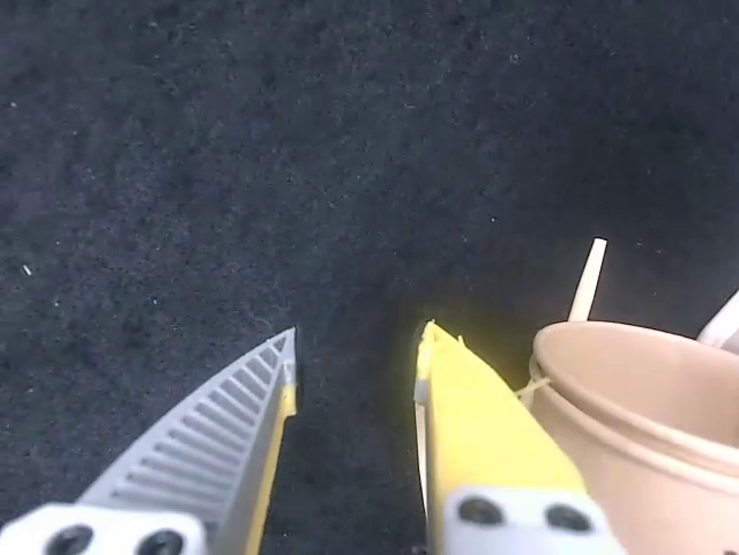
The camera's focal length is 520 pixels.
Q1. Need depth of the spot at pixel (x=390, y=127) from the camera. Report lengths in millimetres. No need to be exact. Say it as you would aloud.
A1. One hundred sixty-three millimetres

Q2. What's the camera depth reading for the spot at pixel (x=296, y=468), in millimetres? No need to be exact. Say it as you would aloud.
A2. One hundred seventy-two millimetres

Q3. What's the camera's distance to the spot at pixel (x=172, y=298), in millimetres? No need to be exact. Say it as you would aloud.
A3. One hundred sixty-three millimetres

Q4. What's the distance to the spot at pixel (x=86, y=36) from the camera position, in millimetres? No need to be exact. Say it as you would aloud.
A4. One hundred fifty-three millimetres

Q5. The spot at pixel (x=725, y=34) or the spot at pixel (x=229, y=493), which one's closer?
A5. The spot at pixel (x=229, y=493)

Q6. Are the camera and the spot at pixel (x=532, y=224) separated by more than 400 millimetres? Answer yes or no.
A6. No

